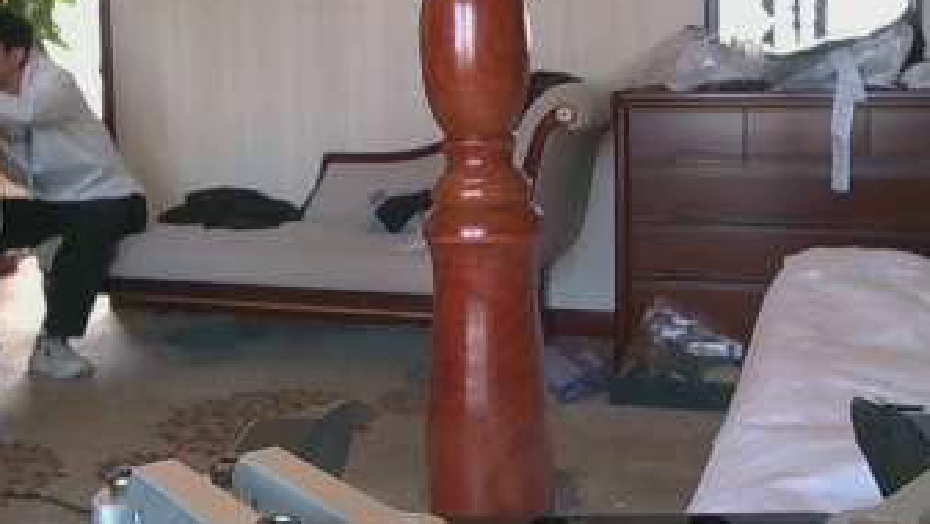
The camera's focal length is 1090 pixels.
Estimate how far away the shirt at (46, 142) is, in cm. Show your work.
Actual size ~ 32.6 cm
Edge pixels: (3, 171), (91, 114)
Size in pixels = sqrt((91 - 3)**2 + (171 - 114)**2) = 105 px
Depth = focal length * actual size / size in pixels = 1090 * 32.6 / 105 = 338.4 cm
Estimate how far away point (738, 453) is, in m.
0.92
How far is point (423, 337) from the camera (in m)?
3.88
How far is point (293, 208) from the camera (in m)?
4.16
